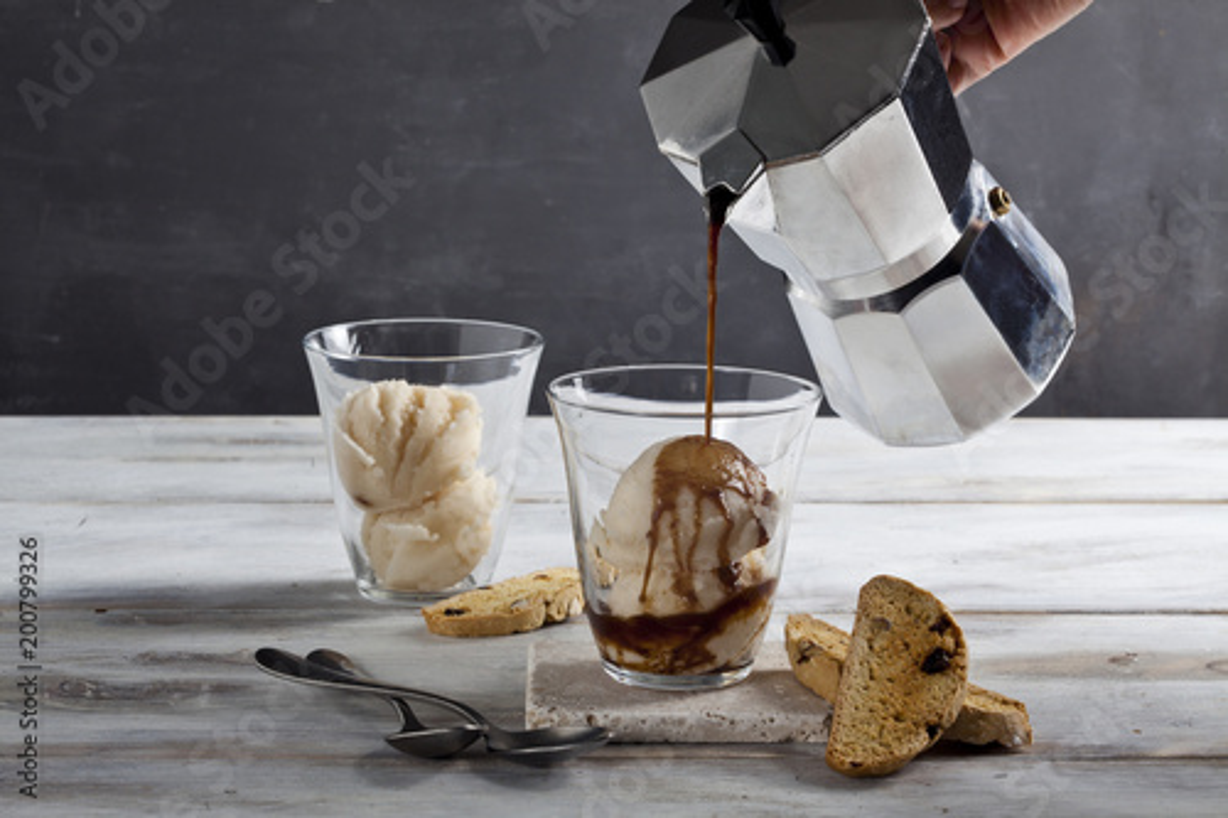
The maximum extent of the stone serving board at (x=671, y=711) is roughly 9.1 cm.
End to end, the biscotti cookie at (x=828, y=666) spans about 8.0 cm.
The breadth of the ice cream scoop at (x=683, y=558) is about 5.9 cm.
The breadth of the glass tumbler at (x=681, y=512) is about 6.8 cm.
